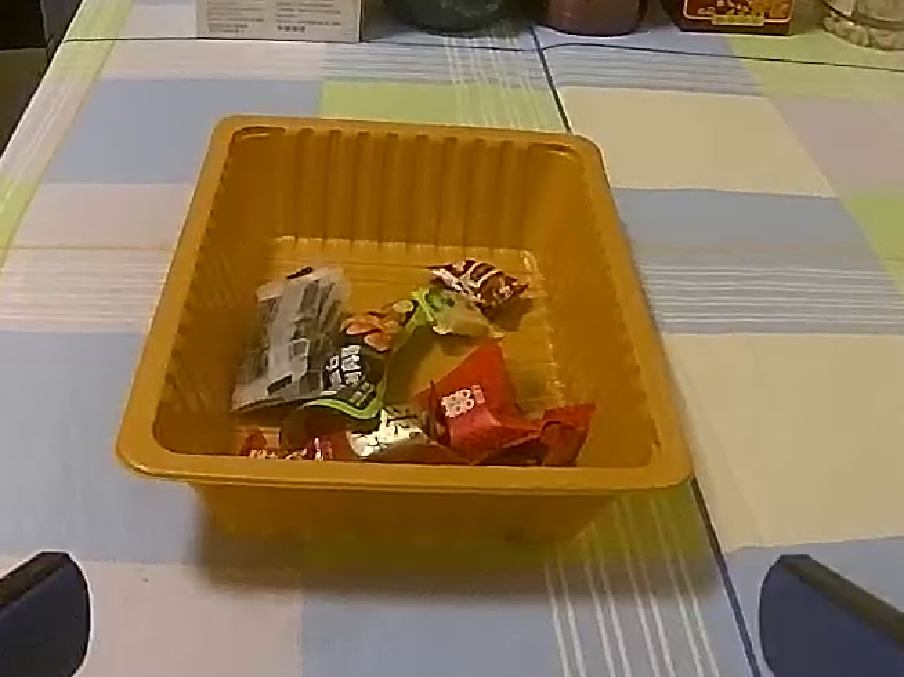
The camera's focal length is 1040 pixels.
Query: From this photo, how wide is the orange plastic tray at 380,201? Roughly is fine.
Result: 22 centimeters
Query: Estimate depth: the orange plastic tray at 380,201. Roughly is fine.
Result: 58 centimeters
